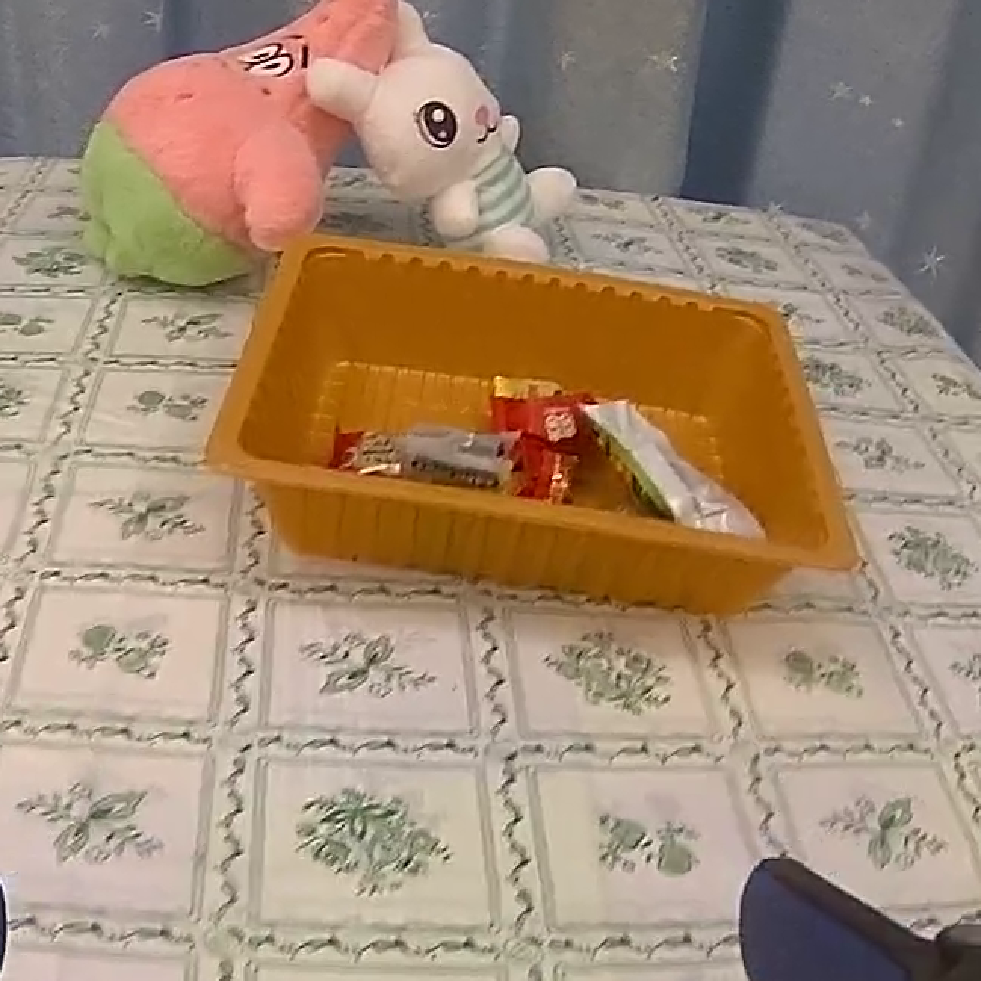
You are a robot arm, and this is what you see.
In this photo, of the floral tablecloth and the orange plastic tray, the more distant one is the orange plastic tray.
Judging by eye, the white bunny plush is 649 millimeters from the camera.
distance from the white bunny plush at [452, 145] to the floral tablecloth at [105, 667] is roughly 399 millimeters
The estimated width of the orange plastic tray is 273 millimeters.
